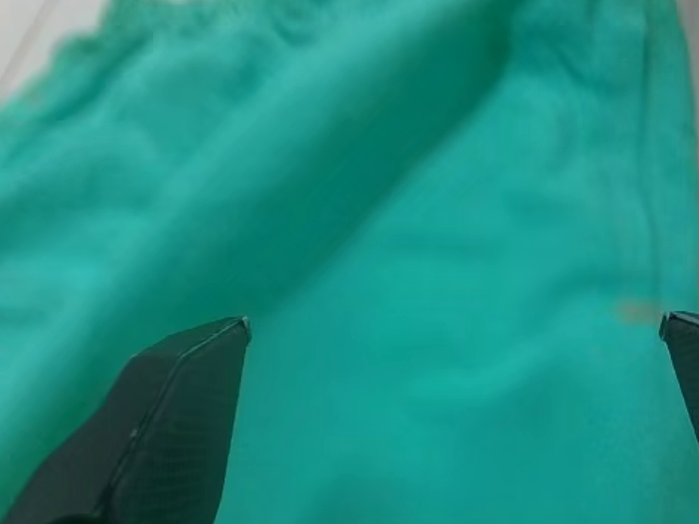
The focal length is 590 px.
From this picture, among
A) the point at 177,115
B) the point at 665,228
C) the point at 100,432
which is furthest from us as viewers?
the point at 177,115

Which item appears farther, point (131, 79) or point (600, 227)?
point (131, 79)

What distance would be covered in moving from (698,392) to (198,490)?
2.95 inches

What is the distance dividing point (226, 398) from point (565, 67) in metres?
0.162

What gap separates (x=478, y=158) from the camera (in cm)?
18.1

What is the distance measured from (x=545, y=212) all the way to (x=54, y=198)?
0.650 feet

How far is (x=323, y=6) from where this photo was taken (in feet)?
0.879

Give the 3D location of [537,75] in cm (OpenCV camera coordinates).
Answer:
(6.3, -6.3, 19.5)

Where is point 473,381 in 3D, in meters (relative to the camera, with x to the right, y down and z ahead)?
(0.030, 0.029, 0.138)

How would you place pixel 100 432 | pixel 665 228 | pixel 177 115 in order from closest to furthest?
pixel 100 432
pixel 665 228
pixel 177 115

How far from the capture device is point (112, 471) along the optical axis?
0.193 ft

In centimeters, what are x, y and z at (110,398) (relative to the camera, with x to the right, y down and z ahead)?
(-2.8, 1.6, 6.9)

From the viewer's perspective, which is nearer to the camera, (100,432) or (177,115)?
(100,432)

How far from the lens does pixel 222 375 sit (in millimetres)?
88

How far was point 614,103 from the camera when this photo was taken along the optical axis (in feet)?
0.592

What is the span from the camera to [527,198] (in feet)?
0.550

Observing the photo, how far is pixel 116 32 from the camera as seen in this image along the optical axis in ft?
1.064

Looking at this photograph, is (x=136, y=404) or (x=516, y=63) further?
(x=516, y=63)

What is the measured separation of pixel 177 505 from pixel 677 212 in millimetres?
144

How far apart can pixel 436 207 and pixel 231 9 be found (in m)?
0.182

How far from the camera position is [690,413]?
0.089m

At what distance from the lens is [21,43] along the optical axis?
36.1cm

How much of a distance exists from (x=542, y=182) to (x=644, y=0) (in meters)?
0.089
